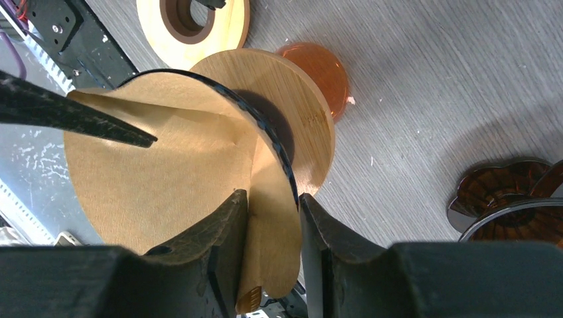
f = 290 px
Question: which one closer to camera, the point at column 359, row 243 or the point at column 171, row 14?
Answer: The point at column 359, row 243

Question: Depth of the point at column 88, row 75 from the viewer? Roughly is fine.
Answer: 376 mm

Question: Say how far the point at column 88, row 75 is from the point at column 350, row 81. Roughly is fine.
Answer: 339 mm

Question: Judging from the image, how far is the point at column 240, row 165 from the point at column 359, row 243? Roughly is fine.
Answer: 87 mm

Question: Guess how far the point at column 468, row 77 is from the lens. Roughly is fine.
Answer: 231 mm

